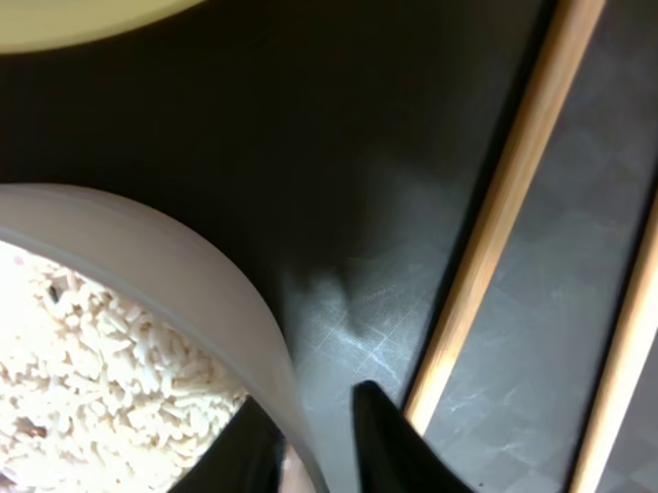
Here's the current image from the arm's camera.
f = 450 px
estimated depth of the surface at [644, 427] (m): 0.12
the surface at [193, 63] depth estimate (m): 0.09
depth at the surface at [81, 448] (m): 0.10
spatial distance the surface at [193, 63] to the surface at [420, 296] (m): 0.07
